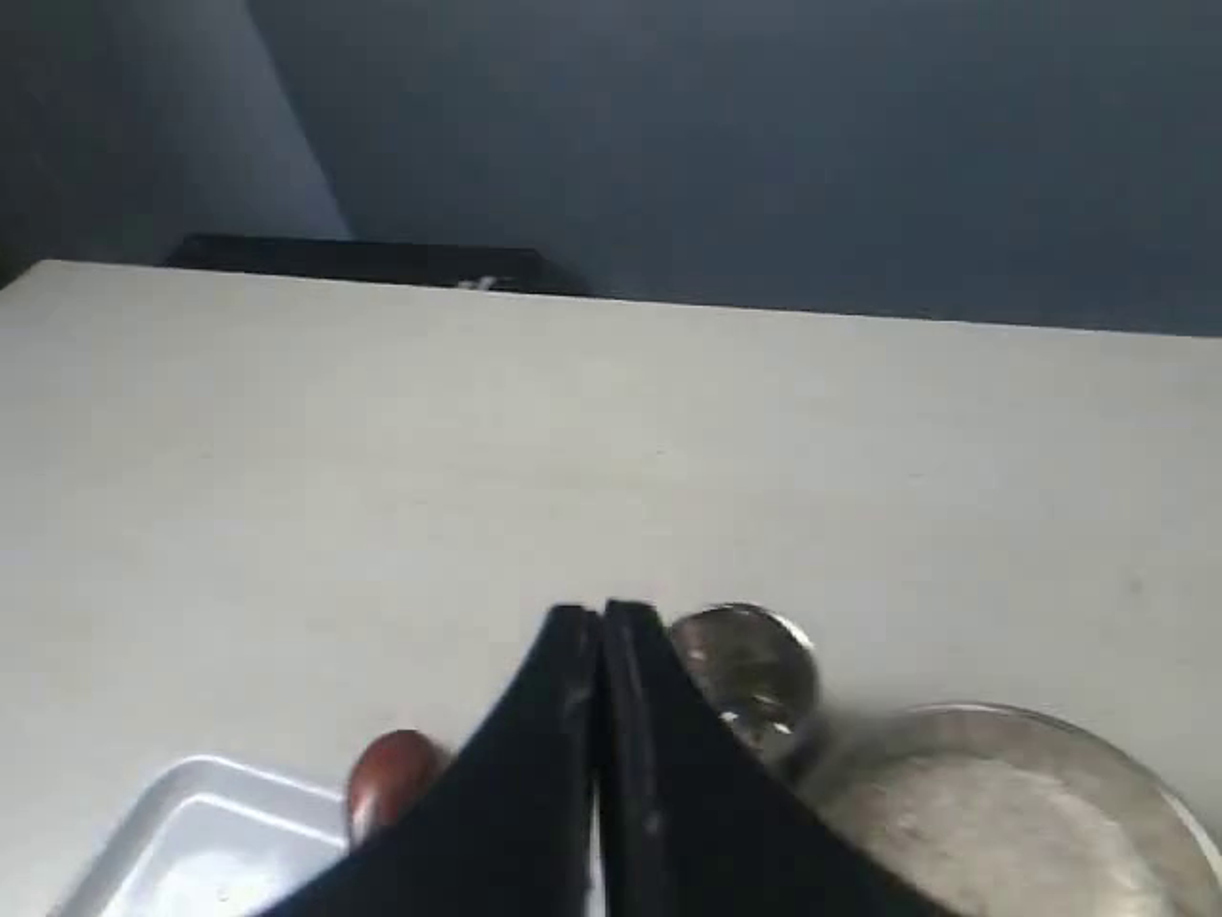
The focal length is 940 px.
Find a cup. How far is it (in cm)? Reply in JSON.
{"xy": [749, 669], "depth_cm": 37.4}
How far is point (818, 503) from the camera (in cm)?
51.1
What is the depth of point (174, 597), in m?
0.564
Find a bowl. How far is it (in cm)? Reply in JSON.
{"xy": [993, 812], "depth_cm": 32.6}
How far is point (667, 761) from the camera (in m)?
0.080
